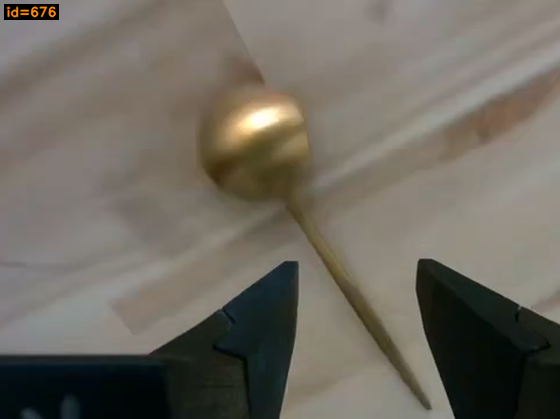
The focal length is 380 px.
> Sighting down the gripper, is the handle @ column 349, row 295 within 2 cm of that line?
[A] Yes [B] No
B
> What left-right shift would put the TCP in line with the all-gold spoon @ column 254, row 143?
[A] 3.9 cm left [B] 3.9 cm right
A
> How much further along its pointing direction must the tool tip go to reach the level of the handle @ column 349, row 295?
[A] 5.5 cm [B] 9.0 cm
A
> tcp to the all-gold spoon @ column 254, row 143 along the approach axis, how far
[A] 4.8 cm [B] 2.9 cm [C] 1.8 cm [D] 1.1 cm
A
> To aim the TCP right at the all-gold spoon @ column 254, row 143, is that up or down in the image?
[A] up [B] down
A
